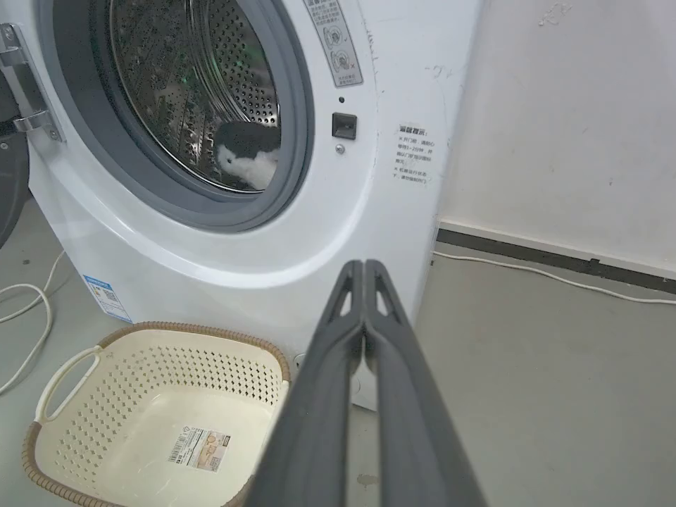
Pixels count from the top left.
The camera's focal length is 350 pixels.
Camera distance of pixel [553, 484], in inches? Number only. 19.7
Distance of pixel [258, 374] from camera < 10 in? no
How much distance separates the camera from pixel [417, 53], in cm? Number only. 23.6
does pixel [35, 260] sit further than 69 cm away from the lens yes
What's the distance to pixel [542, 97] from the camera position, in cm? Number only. 65.6
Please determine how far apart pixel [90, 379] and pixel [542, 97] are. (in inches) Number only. 36.5
